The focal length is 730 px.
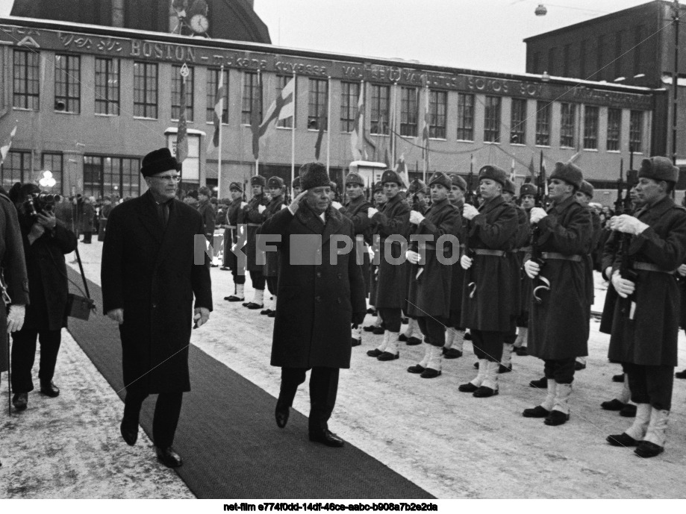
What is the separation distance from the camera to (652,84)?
1579 inches

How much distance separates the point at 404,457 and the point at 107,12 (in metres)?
34.6

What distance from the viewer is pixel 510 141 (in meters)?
39.8

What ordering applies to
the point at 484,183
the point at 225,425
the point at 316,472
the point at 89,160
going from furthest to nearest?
1. the point at 89,160
2. the point at 484,183
3. the point at 225,425
4. the point at 316,472

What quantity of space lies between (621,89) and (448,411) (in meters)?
38.4

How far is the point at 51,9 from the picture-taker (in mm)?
33897

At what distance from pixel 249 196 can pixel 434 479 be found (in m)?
24.6

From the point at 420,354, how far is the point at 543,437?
3.39 m

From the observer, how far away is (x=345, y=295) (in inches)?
214

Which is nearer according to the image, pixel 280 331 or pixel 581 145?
pixel 280 331

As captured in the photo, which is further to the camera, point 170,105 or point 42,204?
point 170,105

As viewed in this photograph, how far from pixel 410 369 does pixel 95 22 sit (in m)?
32.3

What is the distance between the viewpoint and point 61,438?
518 centimetres

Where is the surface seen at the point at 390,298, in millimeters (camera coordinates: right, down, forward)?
(575, 494, 8761)

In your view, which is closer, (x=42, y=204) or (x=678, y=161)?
(x=42, y=204)

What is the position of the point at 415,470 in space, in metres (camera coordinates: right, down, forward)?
(0.46, 1.36, 4.63)

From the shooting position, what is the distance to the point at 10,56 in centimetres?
3115

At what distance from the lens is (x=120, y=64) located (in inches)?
1295

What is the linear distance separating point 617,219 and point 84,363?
5470 mm

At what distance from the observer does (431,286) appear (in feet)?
26.2

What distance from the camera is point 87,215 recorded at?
90.5 ft

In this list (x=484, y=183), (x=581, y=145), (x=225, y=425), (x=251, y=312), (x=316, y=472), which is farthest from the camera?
(x=581, y=145)

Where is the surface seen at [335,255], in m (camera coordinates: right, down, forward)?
(-0.06, -0.01, 5.42)
